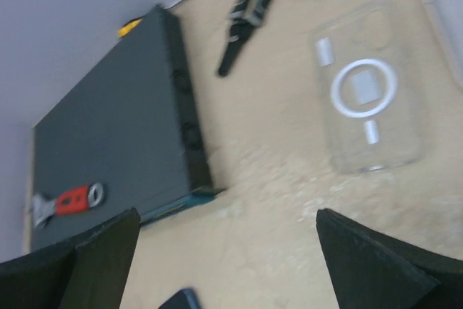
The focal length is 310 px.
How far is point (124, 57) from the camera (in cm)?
47.4
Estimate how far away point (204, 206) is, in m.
0.379
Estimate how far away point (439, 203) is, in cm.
23.1
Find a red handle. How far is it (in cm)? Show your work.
Location: (72, 201)
Edges: (71, 190), (74, 213)
Apparent span = sqrt((74 - 71)^2 + (213 - 190)^2) = 23 px
Physical span ≈ 3.7 cm
Distance from the camera = focal length * physical span / apparent span = 310 * 3.7 / 23 = 49.9 cm
